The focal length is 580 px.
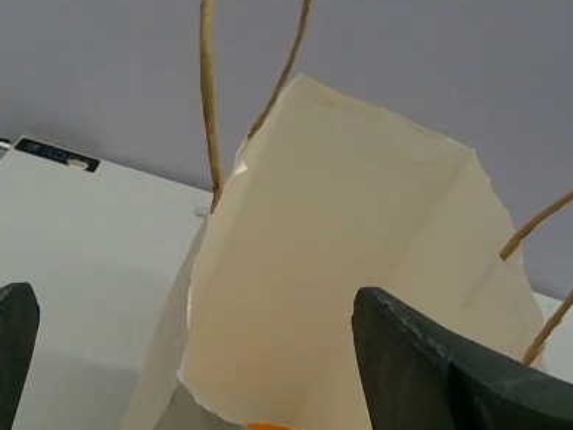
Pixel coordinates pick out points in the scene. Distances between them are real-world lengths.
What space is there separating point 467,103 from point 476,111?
0.015 metres

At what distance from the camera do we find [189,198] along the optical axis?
0.761m

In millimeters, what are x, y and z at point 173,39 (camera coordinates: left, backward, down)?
(134, -675, -207)

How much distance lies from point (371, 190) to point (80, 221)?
394mm

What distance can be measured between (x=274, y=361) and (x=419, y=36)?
1.327ft

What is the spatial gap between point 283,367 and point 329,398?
4.7cm

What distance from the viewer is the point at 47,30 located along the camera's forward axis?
66.5 cm

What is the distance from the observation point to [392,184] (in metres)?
0.382

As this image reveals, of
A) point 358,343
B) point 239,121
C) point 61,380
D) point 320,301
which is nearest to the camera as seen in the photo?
point 358,343

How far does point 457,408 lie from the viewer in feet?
0.302

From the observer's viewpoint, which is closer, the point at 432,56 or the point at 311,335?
the point at 311,335

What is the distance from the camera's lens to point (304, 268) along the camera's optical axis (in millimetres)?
429

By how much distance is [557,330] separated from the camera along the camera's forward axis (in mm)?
811

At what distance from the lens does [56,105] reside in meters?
0.721

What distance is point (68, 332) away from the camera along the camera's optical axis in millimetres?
524

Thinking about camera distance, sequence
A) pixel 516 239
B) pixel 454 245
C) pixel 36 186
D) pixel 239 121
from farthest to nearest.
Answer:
1. pixel 239 121
2. pixel 36 186
3. pixel 454 245
4. pixel 516 239

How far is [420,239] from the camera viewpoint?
0.391 meters

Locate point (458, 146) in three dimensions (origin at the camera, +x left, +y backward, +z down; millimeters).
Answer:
(-102, -365, -41)

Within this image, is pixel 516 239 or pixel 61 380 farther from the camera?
pixel 61 380

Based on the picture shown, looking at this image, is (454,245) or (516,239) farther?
(454,245)

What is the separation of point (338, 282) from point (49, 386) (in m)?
0.263

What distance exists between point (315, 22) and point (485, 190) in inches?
15.31

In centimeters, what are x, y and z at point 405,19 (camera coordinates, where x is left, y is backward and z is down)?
(-12.9, -66.4, -21.5)
